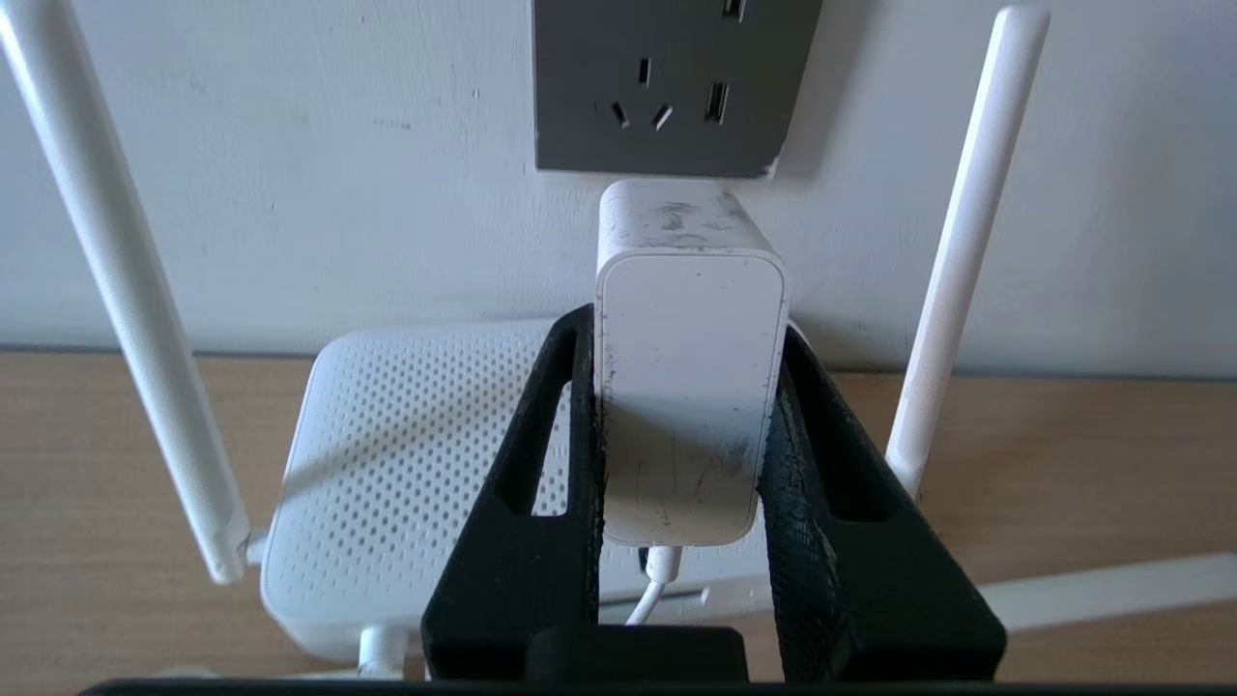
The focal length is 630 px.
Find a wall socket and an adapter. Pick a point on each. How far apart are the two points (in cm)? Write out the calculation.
Wall socket: at (667, 88), depth ≈ 20.8 cm
Adapter: at (689, 377), depth ≈ 10.0 cm
Offset in the image plane ≈ 9.4 cm
Depth offset = 20.8 - 10.0 = 10.8 cm
Total distance = √(offset in the image plane² + depth offset²) = √(9.4² + 10.8²) = 14.3 cm
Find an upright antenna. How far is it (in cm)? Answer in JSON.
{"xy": [957, 243], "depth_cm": 18.7}
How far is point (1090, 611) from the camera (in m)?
0.23
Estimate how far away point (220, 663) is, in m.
0.21
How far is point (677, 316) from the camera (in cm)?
9.6
